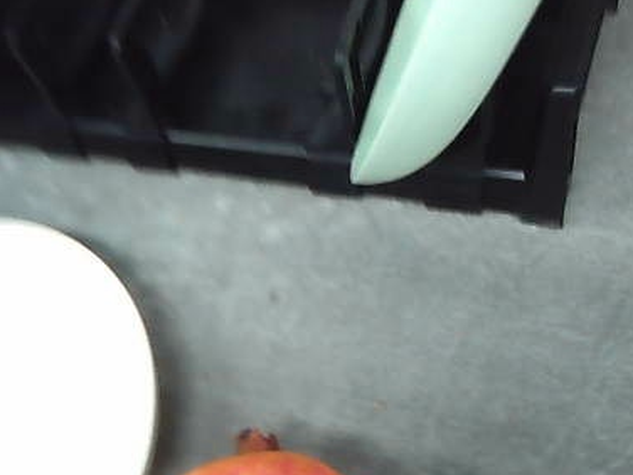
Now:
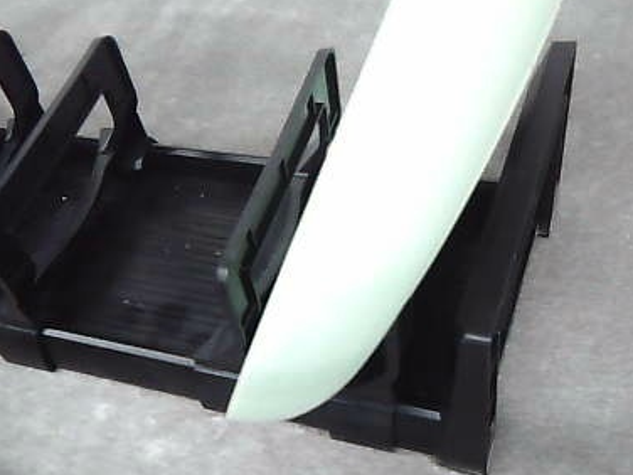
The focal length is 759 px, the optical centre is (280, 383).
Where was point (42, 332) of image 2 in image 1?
[167, 137]
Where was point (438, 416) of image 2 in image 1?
[522, 176]
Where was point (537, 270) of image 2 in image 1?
[607, 43]
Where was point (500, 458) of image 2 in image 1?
[575, 211]
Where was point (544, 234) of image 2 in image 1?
[614, 8]
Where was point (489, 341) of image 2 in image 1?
[572, 92]
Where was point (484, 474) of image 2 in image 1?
[560, 225]
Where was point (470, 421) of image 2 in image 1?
[551, 175]
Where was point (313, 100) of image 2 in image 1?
out of view
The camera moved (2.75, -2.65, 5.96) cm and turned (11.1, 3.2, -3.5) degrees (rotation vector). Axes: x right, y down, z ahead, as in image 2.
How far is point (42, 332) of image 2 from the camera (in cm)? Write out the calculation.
In image 1: (167, 137)
Lens distortion: small
Corrected for the turn = (167, 137) rotated by (-11.1, -3.2, 3.5) degrees = (139, 283)
Shift in x = 139 - 42 = 97 px
Pixels from centre = 139 - 280 = -141 px
Depth = (focal length · move right - pixels from centre · move ahead) / shift = (759 · 2.75 - (-141) · 5.96) / 97 = (2087.25 - (-840.36)) / 97 = 2927.61 / 97 = 30.2 cm
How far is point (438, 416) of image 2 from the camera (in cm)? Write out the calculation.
In image 1: (522, 176)
Lens distortion: small
Corrected for the turn = (522, 176) rotated by (-11.1, -3.2, 3.5) degrees = (477, 343)
Shift in y = 343 - 416 = -73 px
Pixels from centre = 343 - 383 = -40 px
Depth = (focal length · move down - pixels from centre · move ahead) / shift = (759 · (-2.65) - (-40) · 5.96) / (-73) = (-2011.35 - (-238.4)) / (-73) = -1772.95 / (-73) = 24.3 cm
